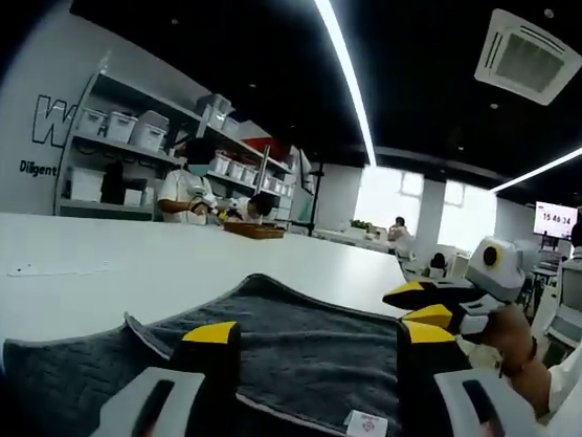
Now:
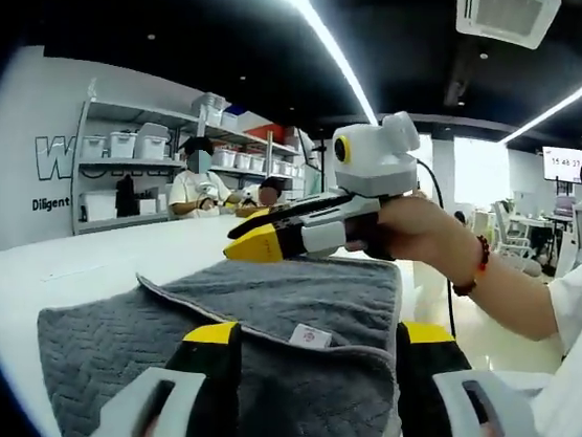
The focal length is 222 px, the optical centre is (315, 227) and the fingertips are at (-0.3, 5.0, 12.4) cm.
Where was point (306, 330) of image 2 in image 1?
[363, 418]
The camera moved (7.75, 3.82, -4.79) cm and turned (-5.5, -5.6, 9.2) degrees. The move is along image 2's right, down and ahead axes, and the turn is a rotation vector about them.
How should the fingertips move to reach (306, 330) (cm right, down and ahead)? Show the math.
Same point in image 1: (363, 418)
Lens distortion: too large to triangulate
Depth ≈ 17.4 cm
Right of the camera ≈ -0.8 cm
Down from the camera ≈ 8.8 cm
Offset = (right, down, depth) - fingertips = (-0.8, 8.8, 17.4) - (-0.3, 5.0, 12.4) = (-0.5, 3.8, 5.0) cm
Between the fingers? no
